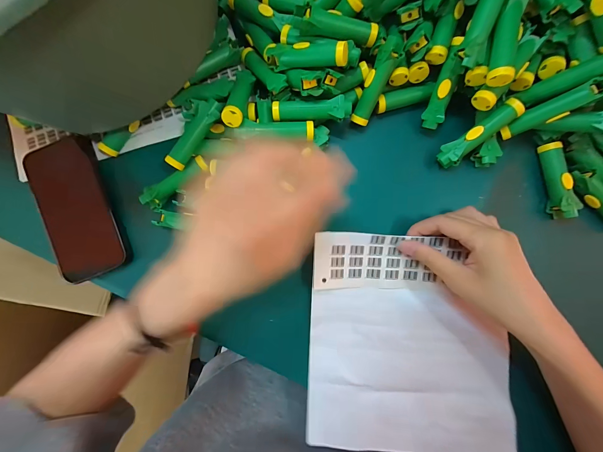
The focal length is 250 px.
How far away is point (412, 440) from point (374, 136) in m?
0.33

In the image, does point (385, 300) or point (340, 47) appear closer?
point (340, 47)

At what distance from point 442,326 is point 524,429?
124 millimetres

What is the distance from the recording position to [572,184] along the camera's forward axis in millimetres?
260

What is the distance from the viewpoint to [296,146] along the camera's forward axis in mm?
169

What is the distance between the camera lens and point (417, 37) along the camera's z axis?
238mm

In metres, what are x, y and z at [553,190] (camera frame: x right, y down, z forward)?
(0.269, -0.038, 0.272)

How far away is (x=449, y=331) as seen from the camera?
274 mm

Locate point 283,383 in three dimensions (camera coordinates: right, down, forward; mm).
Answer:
(-23, 210, 339)

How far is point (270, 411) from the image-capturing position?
11.81 inches

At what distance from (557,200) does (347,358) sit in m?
0.28

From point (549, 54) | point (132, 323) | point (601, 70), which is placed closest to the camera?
point (132, 323)

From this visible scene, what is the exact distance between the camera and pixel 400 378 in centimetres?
27.2

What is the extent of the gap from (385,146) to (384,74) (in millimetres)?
74

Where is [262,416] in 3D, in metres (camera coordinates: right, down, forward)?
(-0.044, 0.218, 0.291)

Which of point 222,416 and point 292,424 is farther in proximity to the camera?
point 292,424

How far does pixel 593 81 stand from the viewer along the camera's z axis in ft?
0.73

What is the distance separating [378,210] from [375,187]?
29 mm

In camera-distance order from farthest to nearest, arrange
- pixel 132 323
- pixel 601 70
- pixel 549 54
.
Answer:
pixel 549 54 > pixel 601 70 > pixel 132 323

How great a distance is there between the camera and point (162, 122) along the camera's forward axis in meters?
0.30

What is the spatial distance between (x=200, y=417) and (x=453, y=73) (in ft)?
1.35

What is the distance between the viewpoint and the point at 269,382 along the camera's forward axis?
33.4 cm

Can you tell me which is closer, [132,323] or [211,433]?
[132,323]
